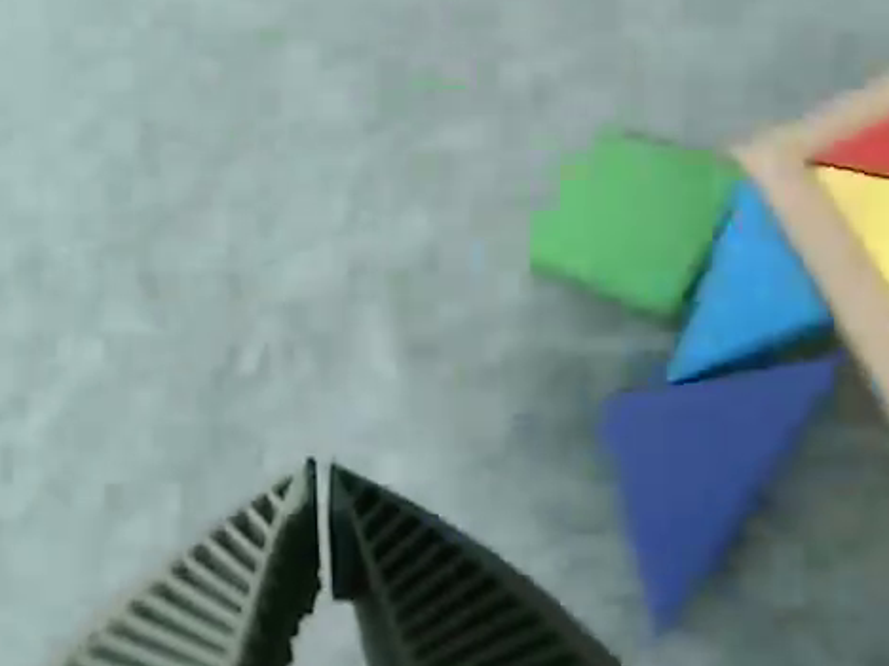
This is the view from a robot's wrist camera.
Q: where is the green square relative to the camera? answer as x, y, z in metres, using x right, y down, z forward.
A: 0.049, -0.022, 0.185
